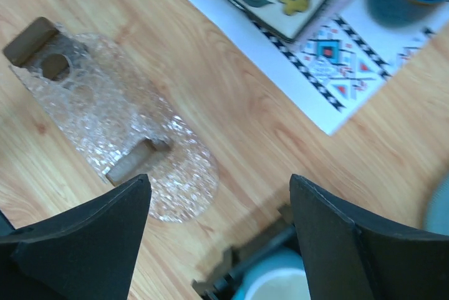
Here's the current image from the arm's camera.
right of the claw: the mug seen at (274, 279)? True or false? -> true
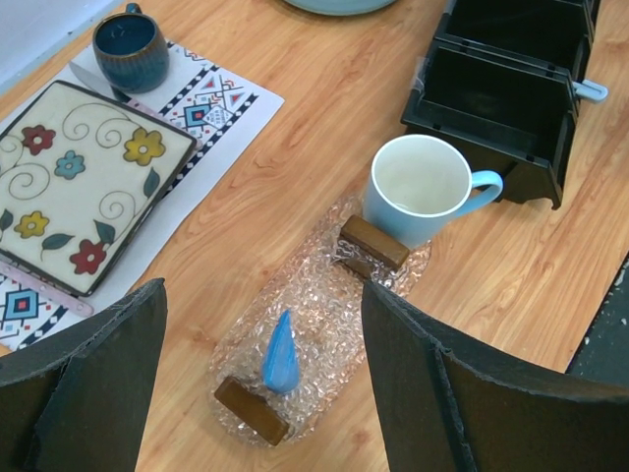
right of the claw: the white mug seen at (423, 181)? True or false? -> true
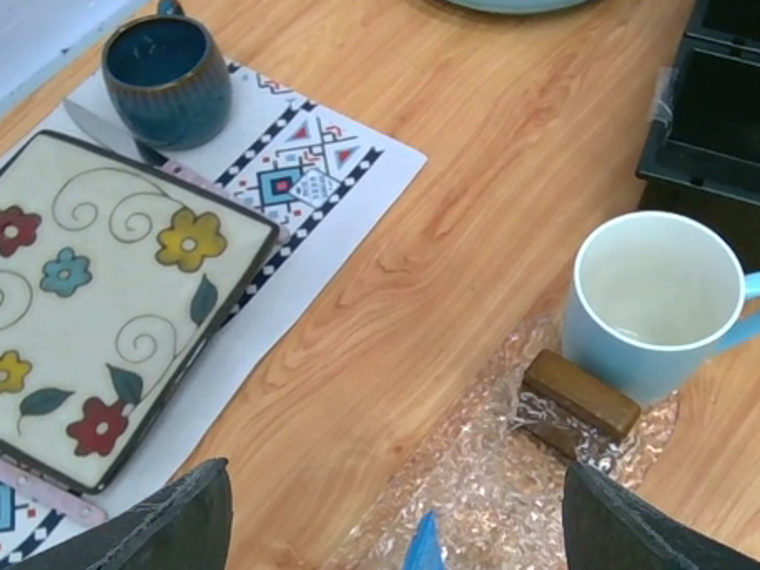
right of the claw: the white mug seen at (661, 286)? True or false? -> true
